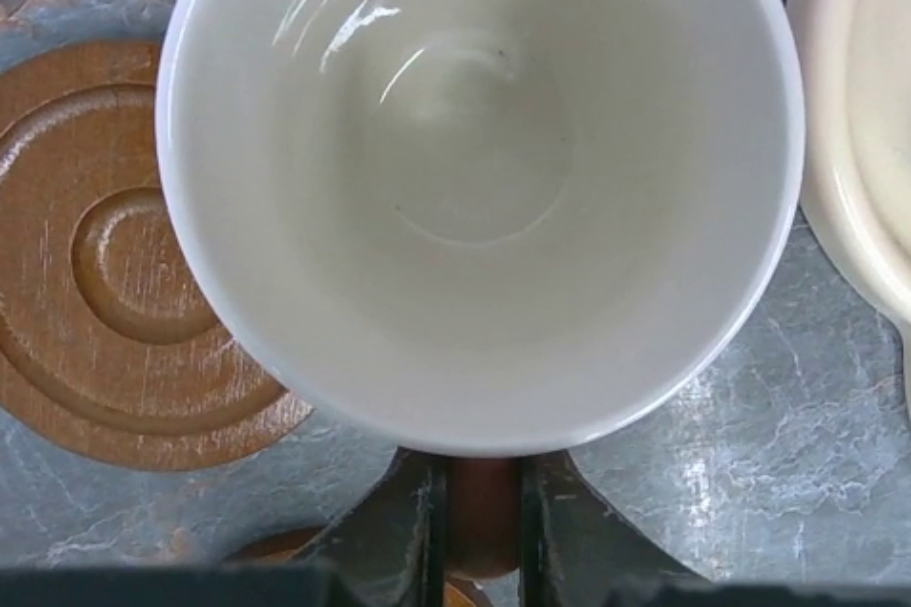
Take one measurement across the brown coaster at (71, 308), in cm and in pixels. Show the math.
Actual size: about 10.5 cm
Edge pixels: (3, 75), (167, 468)
Apparent size = sqrt((167 - 3)^2 + (468 - 75)^2) = 426 px
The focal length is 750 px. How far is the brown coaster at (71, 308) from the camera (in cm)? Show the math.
Distance = focal length * actual size / apparent size = 750 * 10.5 / 426 = 18.5 cm
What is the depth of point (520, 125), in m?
0.175
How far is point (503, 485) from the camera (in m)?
0.121
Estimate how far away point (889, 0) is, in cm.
17.9
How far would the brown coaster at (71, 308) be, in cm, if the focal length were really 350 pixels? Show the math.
Distance = focal length * actual size / apparent size = 350 * 10.5 / 426 = 8.6 cm
